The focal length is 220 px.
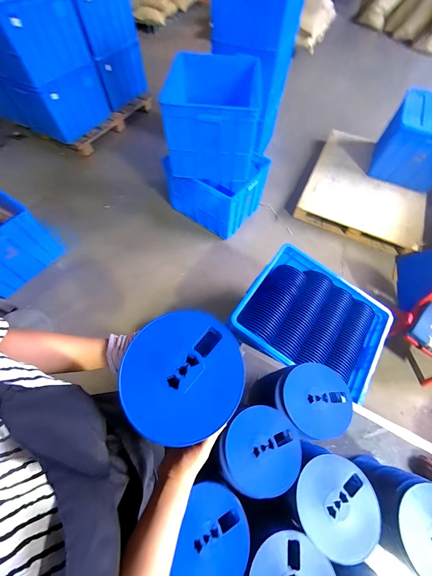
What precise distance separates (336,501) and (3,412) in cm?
64.0

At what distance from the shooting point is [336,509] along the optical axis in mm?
473

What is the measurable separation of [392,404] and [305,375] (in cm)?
107.6

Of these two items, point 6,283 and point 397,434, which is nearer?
point 397,434

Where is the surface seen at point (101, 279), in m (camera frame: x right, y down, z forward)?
(-0.784, -0.056, 1.508)

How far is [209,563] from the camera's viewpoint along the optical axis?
16.93 inches

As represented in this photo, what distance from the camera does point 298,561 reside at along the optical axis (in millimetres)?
439

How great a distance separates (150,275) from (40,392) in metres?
1.325

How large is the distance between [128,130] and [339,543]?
2936 mm

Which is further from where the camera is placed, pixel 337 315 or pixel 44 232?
pixel 44 232

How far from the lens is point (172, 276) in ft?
5.032

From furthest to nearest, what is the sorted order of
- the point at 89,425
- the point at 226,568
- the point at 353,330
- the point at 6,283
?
the point at 6,283 → the point at 353,330 → the point at 226,568 → the point at 89,425

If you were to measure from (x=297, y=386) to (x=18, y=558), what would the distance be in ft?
1.814

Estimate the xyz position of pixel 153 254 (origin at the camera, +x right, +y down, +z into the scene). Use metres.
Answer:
(-0.451, -0.241, 1.595)

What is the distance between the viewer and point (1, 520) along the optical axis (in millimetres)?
177

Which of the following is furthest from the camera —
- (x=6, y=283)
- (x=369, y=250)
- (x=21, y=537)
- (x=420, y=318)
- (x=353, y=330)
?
(x=369, y=250)

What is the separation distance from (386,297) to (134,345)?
1677mm

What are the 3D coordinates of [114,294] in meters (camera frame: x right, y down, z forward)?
(-0.676, 0.040, 1.464)

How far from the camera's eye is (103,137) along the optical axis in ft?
6.773

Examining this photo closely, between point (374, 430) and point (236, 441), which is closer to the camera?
point (236, 441)

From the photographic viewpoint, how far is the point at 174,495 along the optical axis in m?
0.321

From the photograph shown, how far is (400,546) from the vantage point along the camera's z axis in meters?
0.467

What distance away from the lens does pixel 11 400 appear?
0.205m
